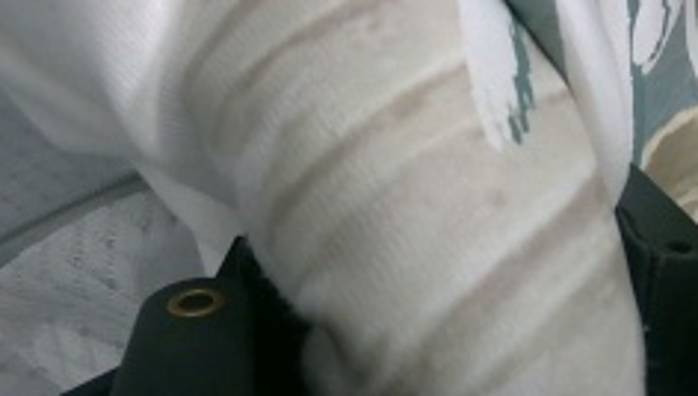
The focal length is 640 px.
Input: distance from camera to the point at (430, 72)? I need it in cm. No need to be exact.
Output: 7 cm
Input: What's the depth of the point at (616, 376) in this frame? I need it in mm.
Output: 66 mm
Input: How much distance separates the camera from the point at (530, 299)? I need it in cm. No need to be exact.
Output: 6 cm
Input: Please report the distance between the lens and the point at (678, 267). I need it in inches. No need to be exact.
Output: 3 in
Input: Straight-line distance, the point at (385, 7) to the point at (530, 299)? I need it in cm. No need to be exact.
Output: 3 cm
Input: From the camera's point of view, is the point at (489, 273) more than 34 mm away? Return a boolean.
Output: true
